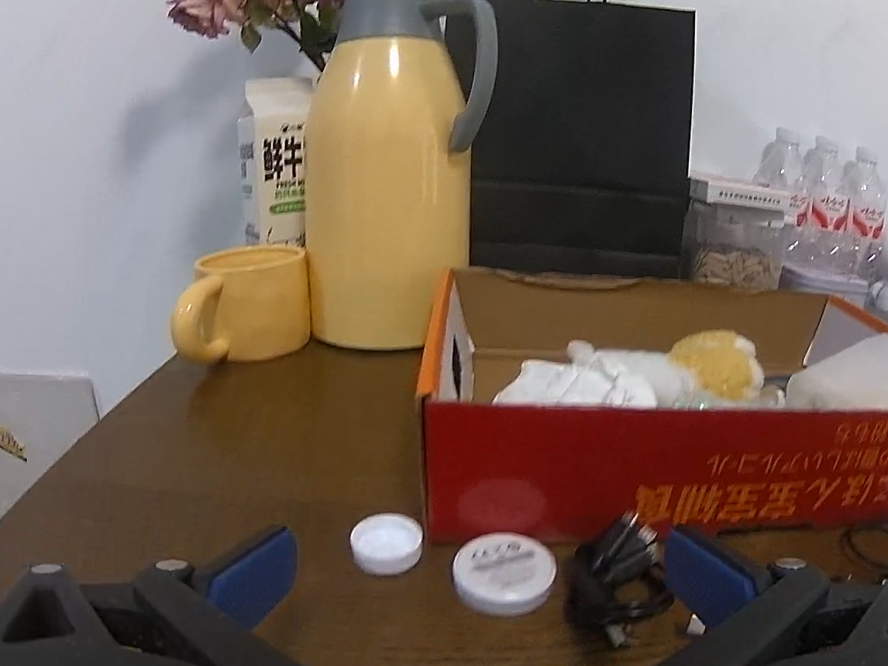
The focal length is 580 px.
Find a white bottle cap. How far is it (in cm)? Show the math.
Location: (504, 574)
Endpoints: (452, 574), (555, 574)
Size in pixels = 555 − 452 = 103 px
Real size ≈ 4.0 cm
Distance = focal length × real size ÷ size in pixels = 580 × 4.0 ÷ 103 = 22.5 cm
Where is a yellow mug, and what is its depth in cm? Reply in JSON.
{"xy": [246, 304], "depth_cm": 41.5}
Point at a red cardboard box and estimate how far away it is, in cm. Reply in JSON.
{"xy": [543, 472], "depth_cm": 22.7}
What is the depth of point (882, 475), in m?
0.234
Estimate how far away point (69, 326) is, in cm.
72.7
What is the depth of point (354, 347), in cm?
45.6
